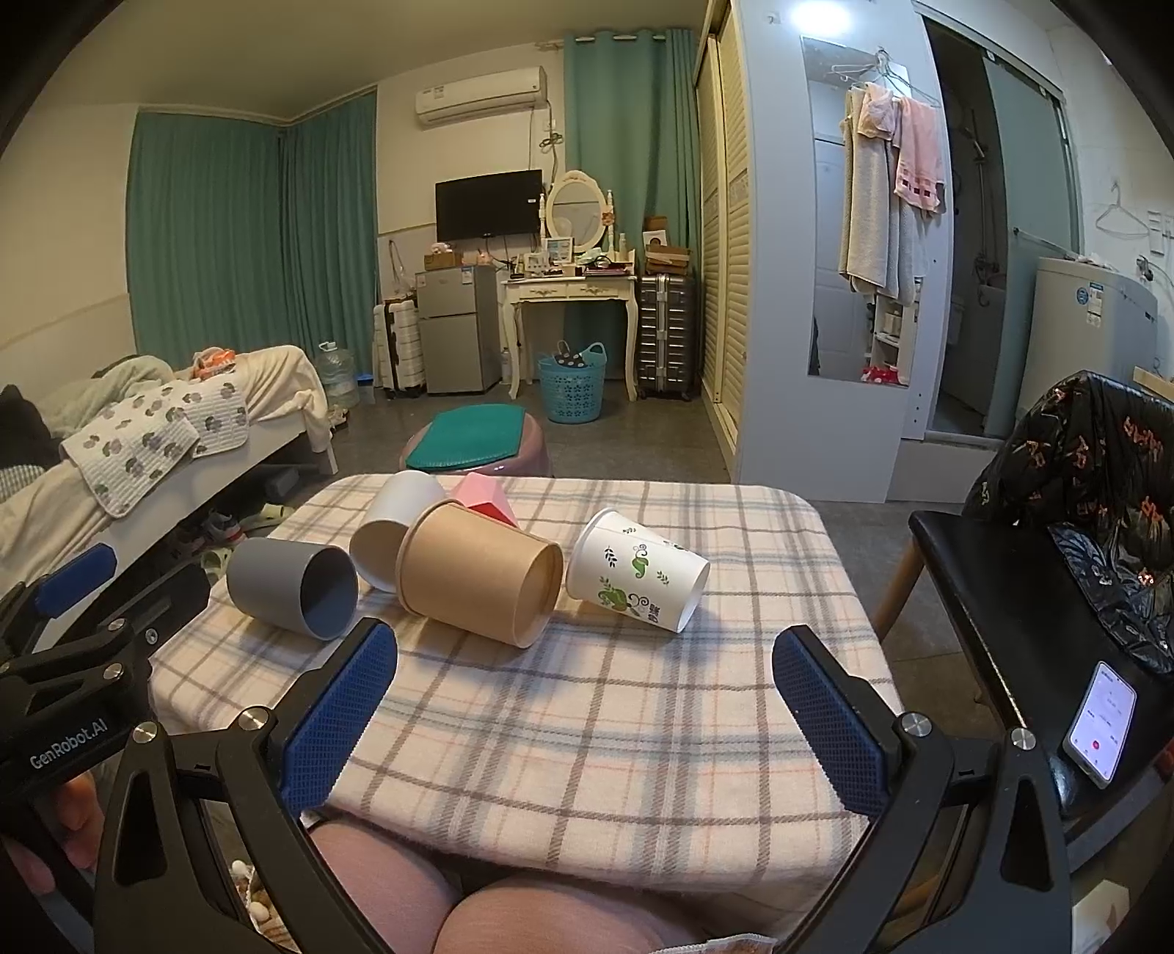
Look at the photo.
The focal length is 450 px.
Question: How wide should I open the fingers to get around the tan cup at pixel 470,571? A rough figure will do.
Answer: Width-wise, the tan cup at pixel 470,571 comes in at 0.07m.

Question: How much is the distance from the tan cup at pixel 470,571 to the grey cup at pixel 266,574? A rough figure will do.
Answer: The distance of the tan cup at pixel 470,571 from the grey cup at pixel 266,574 is about 0.16m.

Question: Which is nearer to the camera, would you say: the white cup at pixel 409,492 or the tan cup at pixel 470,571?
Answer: The white cup at pixel 409,492 and the tan cup at pixel 470,571 differ in depth, and the closer of them is the tan cup.

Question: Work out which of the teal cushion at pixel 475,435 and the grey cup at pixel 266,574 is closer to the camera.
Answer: In the comparison between the teal cushion at pixel 475,435 and the grey cup at pixel 266,574, the closer to the camera is the grey cup.

